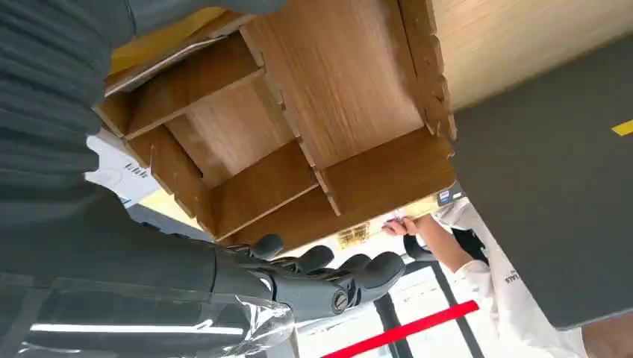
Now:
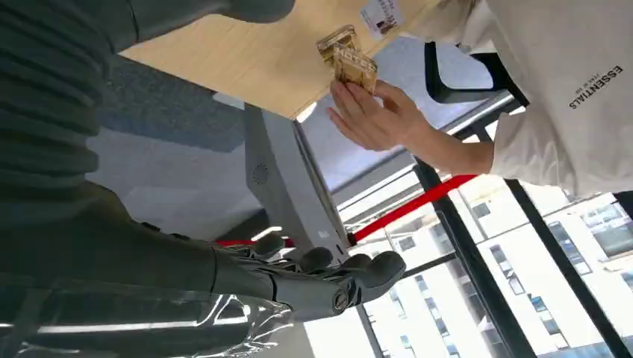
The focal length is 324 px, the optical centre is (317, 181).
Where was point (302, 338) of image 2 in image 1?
out of view
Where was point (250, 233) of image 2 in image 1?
hidden
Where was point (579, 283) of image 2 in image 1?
out of view
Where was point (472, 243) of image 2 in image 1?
out of view
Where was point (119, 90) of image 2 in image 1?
hidden
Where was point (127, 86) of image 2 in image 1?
hidden
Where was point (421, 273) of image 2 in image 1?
out of view
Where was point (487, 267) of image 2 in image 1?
out of view
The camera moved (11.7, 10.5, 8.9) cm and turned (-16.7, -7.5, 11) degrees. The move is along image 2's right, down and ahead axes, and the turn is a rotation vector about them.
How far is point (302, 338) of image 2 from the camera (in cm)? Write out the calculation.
Same point in image 1: out of view, so can't triangulate
Depth by eye ≈ 291.1 cm
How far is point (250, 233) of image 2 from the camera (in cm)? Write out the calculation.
Same point in image 1: hidden, so can't triangulate
Depth by eye ≈ 345.5 cm
